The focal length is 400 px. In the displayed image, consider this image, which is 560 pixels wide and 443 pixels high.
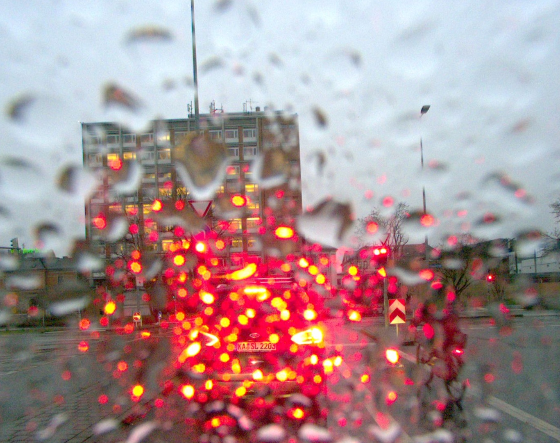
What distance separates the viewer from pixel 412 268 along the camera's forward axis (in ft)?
49.9

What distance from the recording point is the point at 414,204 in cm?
1544

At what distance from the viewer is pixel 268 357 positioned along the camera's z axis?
4596 mm

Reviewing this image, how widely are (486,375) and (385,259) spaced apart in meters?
7.53

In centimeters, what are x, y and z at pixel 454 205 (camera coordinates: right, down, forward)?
(519, -42, 1206)

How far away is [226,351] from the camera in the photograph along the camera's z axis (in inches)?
181

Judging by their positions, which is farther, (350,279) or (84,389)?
(350,279)

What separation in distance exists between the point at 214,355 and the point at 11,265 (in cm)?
6023

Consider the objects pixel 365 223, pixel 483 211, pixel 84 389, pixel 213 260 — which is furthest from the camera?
pixel 365 223

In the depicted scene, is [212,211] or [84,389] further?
[212,211]

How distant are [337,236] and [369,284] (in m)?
3.83

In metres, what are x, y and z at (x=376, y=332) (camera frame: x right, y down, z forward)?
(3.05, 3.45, 12.12)

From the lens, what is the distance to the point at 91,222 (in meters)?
79.7

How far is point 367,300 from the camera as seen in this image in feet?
40.6

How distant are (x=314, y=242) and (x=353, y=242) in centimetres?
157

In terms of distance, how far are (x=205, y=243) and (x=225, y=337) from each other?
8.46 meters

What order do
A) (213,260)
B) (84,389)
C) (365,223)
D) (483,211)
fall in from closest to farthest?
(84,389), (483,211), (213,260), (365,223)

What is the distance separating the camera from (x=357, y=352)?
1203cm

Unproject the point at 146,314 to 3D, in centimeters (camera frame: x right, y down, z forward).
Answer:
(-982, 672, 2836)

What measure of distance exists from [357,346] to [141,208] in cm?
795

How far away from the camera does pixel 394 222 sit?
1555cm

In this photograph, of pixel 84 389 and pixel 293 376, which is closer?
pixel 293 376

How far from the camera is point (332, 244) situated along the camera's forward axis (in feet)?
52.6
